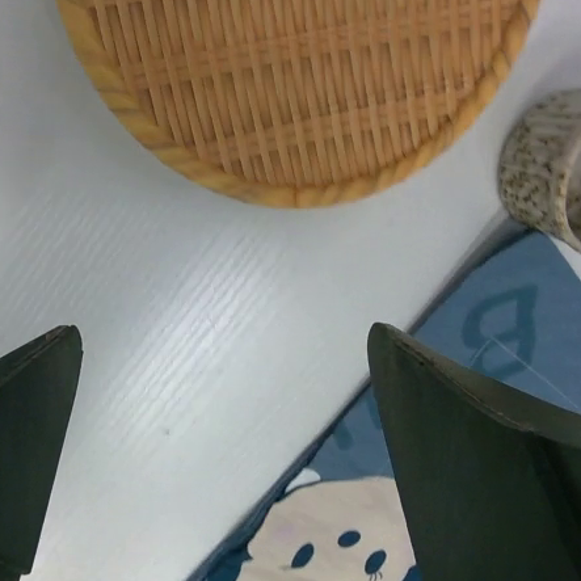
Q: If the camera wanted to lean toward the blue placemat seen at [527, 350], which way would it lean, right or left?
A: right
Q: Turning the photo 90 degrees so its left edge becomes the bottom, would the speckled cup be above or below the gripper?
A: above
